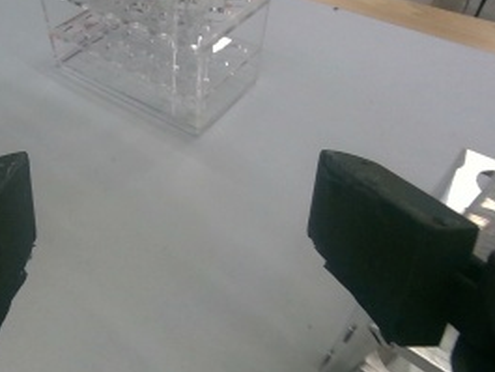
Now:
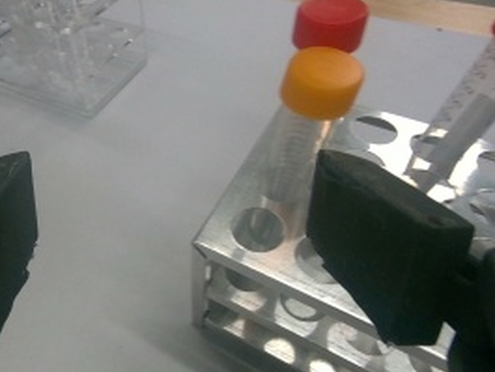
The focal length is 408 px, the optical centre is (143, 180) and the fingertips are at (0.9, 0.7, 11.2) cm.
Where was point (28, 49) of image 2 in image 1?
[140, 57]
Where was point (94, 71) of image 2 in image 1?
[208, 90]
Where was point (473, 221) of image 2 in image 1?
out of view
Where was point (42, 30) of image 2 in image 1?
[163, 42]
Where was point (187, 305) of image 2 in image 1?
[306, 368]
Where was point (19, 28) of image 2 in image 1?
[136, 36]
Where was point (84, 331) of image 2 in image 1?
out of view
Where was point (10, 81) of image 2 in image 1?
[112, 86]
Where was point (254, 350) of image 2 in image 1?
out of view
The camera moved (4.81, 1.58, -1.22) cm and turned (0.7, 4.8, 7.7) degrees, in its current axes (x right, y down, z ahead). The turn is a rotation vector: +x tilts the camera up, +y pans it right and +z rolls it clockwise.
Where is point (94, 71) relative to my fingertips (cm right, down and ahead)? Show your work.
In image 1: (208, 90)
Lens distortion: small
Without the rotation = (208, 90) rotated by (-0.7, -4.8, -7.7) degrees = (161, 90)
Shift in x = 161 − 94 = 67 px
Pixels from centre = 161 − 143 = 18 px
Depth = (focal length × move right − pixels from centre × move ahead) ÷ shift = (408 × 4.81 − 18 × (-1.22)) ÷ 67 = (1962.48 − (-21.96)) ÷ 67 = 1984.44 ÷ 67 = 29.6 cm
Right of the camera = (x − centre x) × depth ÷ focal length = (94 − 143) × 29.6 ÷ 408 = -3.6 cm
Down from the camera = (y − centre y) × depth ÷ focal length = (71 − 180) × 29.6 ÷ 408 = -7.9 cm
Offset = (right, down, depth) − fingertips = (-3.6, -7.9, 29.6) − (0.9, 0.7, 11.2) = (-4.5, -8.6, 18.4) cm
Would the fingertips close on that exact spot? no
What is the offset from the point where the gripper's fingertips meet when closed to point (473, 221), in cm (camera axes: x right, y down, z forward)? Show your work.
In image 1: out of view, so can't triangulate
Depth by eye ≈ 13.7 cm
Right of the camera = (x − centre x) × depth ÷ focal length = (473 − 143) × 13.7 ÷ 408 = 11.1 cm
Down from the camera = (y − centre y) × depth ÷ focal length = (221 − 180) × 13.7 ÷ 408 = 1.4 cm
Offset = (right, down, depth) − fingertips = (11.1, 1.4, 13.7) − (0.9, 0.7, 11.2) = (10.2, 0.7, 2.5) cm
Would the fingertips close on that exact spot? no
